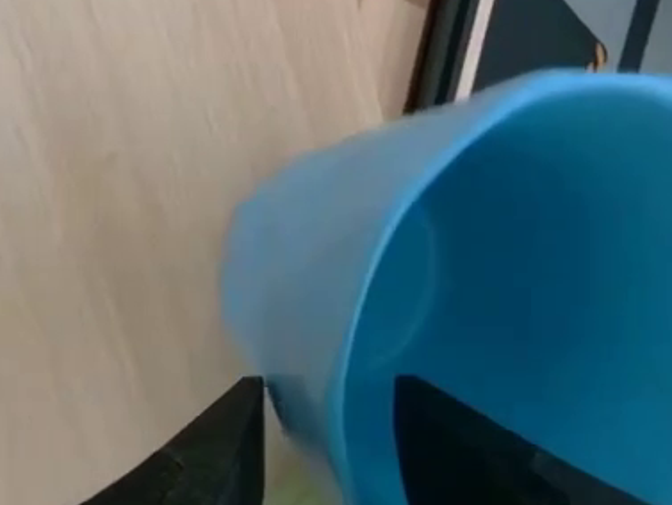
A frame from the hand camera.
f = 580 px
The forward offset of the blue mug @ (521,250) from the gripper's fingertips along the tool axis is 4.1 cm.
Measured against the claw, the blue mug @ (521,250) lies right.
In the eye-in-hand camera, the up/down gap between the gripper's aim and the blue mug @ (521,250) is 1.7 cm up.
